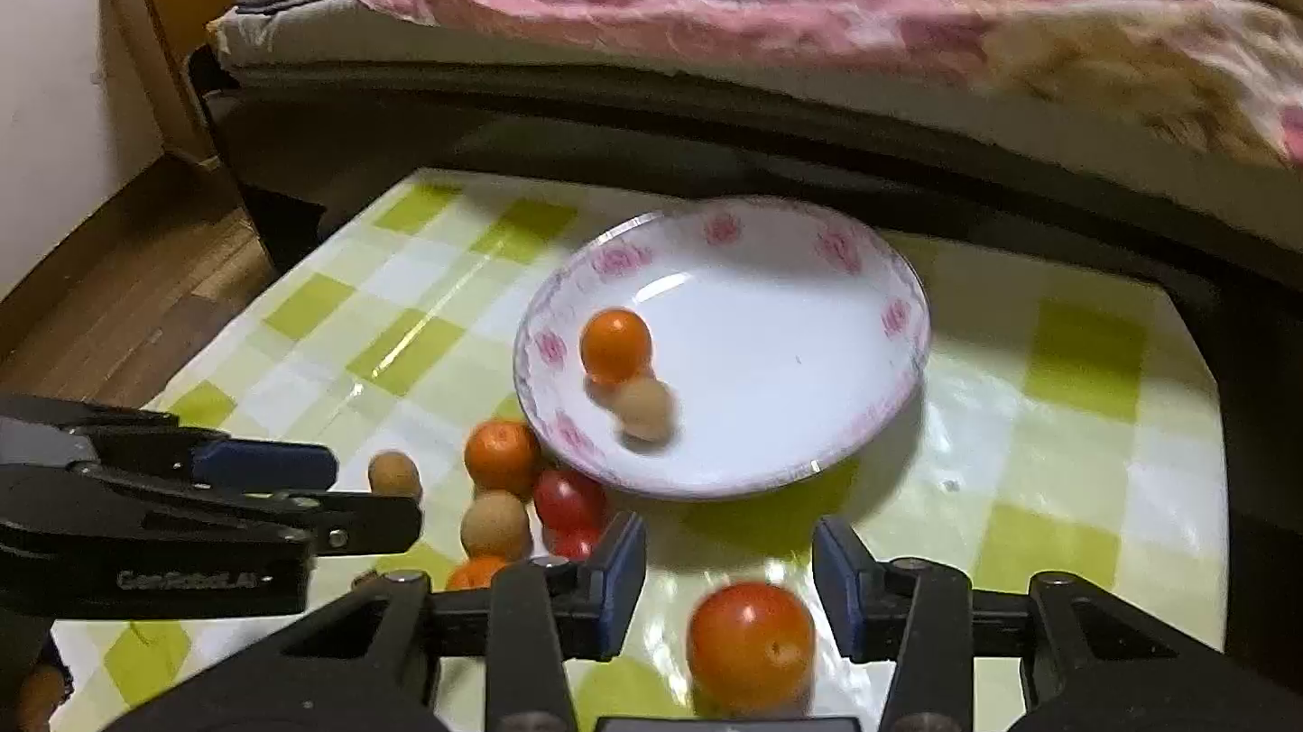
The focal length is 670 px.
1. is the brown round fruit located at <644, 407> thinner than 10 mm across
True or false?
False.
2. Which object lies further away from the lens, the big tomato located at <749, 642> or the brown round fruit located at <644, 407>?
It's the brown round fruit.
